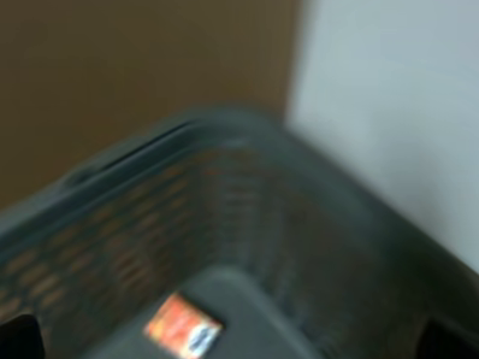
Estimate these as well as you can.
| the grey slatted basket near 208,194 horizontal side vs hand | left |
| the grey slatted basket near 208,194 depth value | 16.2 in |
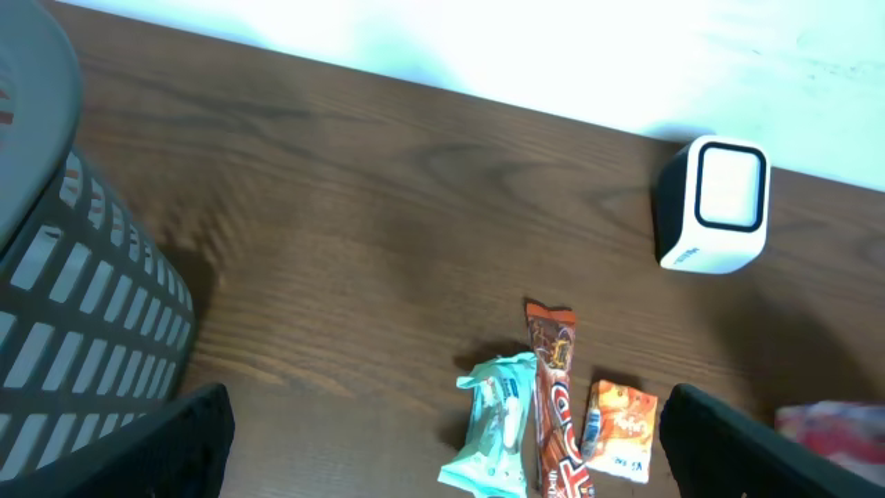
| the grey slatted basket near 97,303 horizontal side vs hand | left |
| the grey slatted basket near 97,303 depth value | 8.9 in |
